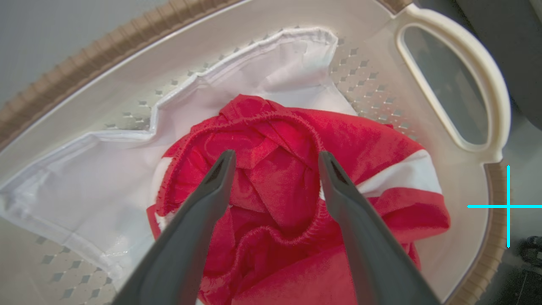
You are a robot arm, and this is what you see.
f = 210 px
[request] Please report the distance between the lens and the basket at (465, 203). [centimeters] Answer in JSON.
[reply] {"answer_cm": 14.7}
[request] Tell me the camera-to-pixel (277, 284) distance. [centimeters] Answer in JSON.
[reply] {"answer_cm": 13.3}
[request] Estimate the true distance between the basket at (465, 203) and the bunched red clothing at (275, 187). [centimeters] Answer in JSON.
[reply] {"answer_cm": 14.2}
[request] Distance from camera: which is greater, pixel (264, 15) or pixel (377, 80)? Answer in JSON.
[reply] {"answer": "pixel (377, 80)"}
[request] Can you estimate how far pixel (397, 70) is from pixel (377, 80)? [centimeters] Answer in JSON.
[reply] {"answer_cm": 2.0}
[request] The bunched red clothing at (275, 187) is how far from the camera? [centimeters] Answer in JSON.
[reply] {"answer_cm": 16.6}
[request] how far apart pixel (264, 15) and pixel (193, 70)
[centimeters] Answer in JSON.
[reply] {"answer_cm": 6.4}
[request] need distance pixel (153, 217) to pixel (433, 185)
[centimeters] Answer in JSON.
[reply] {"answer_cm": 21.8}
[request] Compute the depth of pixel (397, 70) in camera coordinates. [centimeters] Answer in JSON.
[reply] {"answer_cm": 15.2}
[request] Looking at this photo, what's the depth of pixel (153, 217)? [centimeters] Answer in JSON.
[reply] {"answer_cm": 16.3}
